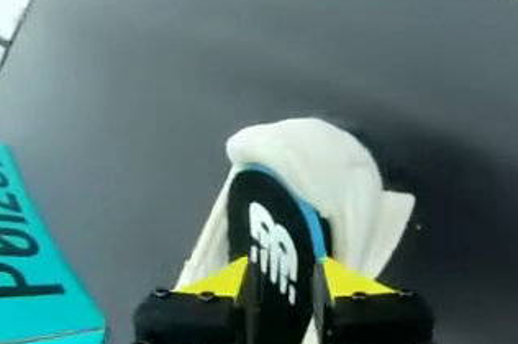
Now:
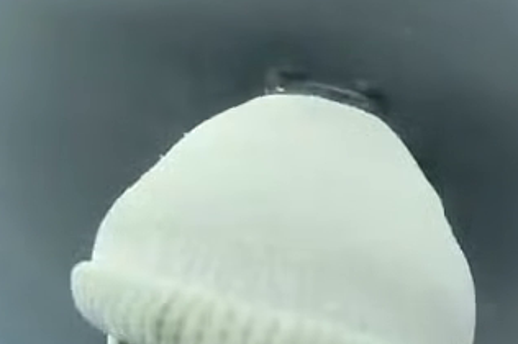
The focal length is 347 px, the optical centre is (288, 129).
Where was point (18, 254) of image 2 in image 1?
[155, 203]
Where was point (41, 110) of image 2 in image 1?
[200, 118]
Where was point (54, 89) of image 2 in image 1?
[211, 107]
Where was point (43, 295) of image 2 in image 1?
[163, 233]
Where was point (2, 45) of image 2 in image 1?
[176, 71]
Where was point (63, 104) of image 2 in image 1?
[215, 117]
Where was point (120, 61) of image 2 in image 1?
[256, 100]
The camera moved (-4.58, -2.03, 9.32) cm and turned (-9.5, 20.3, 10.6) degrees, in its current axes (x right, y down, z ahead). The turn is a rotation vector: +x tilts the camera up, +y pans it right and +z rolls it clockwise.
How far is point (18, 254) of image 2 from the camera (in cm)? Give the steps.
Same point in image 1: (155, 203)
Lens distortion: too large to triangulate
Depth ≈ 14.4 cm
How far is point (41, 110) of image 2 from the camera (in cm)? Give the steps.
Same point in image 1: (200, 118)
Lens distortion: too large to triangulate
Depth ≈ 14.6 cm
